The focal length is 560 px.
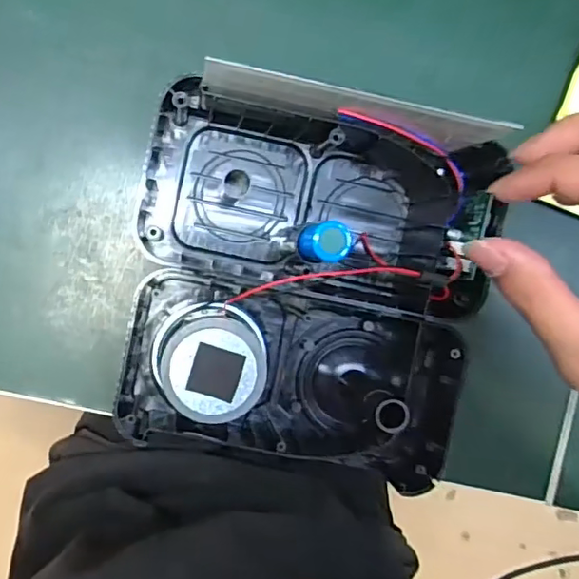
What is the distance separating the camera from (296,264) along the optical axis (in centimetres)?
32.3

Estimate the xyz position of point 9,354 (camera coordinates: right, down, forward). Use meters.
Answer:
(-0.165, 0.038, 0.308)

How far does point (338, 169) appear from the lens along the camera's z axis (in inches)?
12.89

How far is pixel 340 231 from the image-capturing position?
25.8cm

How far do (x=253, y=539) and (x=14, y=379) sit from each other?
0.197 m

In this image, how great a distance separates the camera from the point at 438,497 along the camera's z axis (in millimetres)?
1299

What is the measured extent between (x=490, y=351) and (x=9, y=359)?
31.5 cm

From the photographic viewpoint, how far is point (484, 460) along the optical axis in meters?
0.407

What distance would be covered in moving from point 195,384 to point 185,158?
0.126 m

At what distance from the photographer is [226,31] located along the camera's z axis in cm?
35.6

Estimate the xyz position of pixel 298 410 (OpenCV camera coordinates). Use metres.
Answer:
(0.003, 0.071, 0.339)

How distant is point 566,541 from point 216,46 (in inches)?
49.96

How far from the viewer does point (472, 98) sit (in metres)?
0.350

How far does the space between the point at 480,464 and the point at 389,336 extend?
0.127 meters

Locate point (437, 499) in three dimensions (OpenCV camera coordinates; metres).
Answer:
(0.307, 0.452, 1.296)

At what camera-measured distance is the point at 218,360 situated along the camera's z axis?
28.4 cm

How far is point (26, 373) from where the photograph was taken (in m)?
0.310

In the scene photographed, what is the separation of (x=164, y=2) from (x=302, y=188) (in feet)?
0.496

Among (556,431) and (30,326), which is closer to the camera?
(30,326)

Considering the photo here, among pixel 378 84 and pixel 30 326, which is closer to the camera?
pixel 30 326
